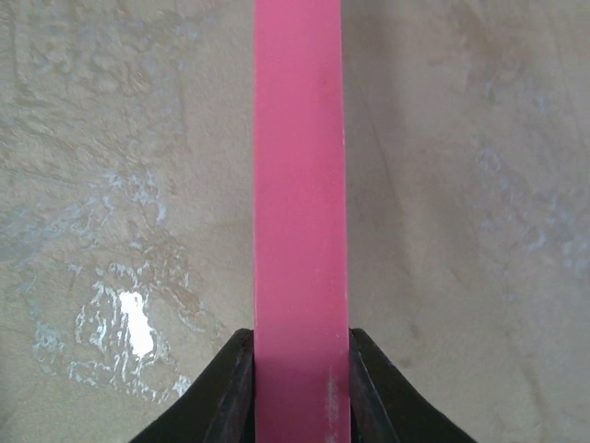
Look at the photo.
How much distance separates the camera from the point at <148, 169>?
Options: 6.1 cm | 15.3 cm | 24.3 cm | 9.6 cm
15.3 cm
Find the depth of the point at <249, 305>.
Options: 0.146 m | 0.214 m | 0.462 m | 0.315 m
0.146 m
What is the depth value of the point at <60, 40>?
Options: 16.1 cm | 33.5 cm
16.1 cm
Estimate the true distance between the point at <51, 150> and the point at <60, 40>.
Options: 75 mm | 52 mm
52 mm
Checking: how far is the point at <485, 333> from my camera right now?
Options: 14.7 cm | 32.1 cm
14.7 cm
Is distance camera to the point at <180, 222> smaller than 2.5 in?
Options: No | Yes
No
